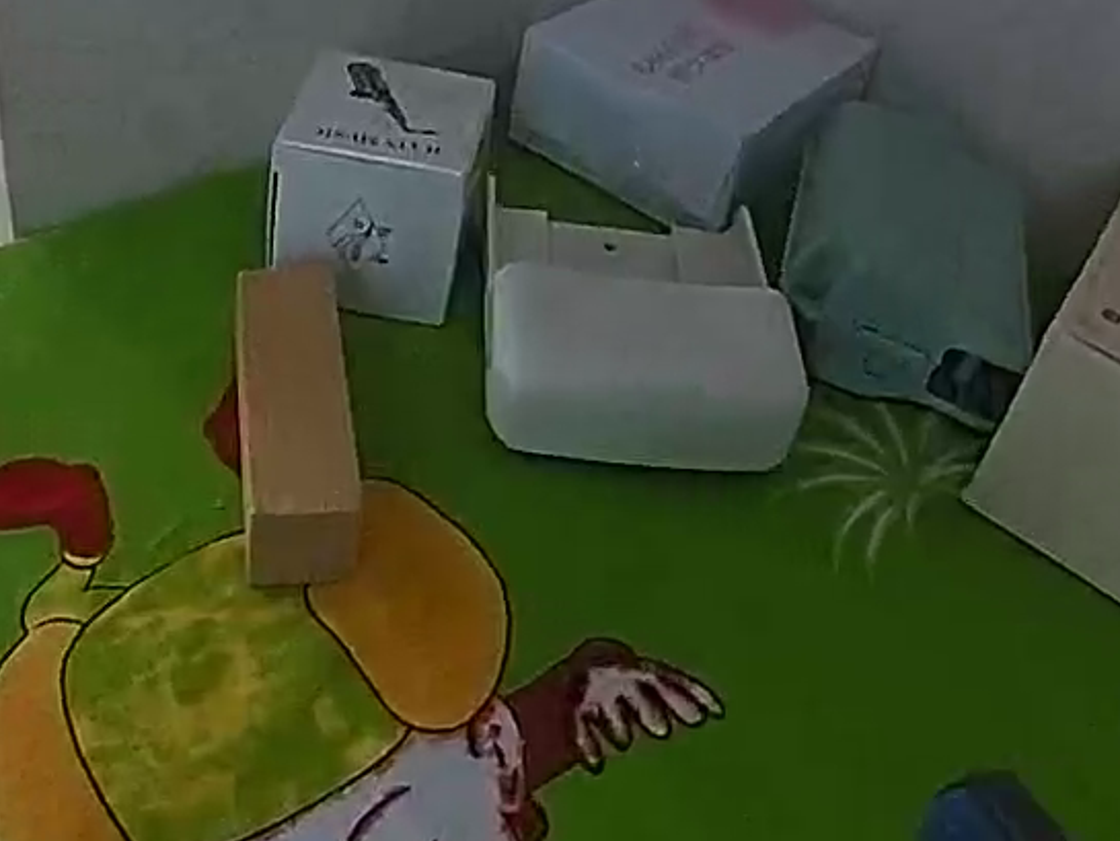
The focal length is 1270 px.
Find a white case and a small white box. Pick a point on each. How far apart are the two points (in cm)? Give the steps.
White case: at (646, 369), depth ≈ 23.3 cm
Small white box: at (379, 184), depth ≈ 25.0 cm
Gap across the image ≈ 6.2 cm
Depth gap = 25.0 - 23.3 = 1.7 cm
Distance = sqrt(gap across the image^2 + depth gap^2) = sqrt(6.2^2 + 1.7^2) = 6.4 cm
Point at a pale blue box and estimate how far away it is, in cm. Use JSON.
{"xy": [687, 81], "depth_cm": 29.3}
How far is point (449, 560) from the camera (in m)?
0.224
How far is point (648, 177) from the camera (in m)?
0.299
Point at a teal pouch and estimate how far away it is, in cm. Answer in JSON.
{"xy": [913, 256], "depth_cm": 25.7}
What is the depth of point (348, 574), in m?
0.219
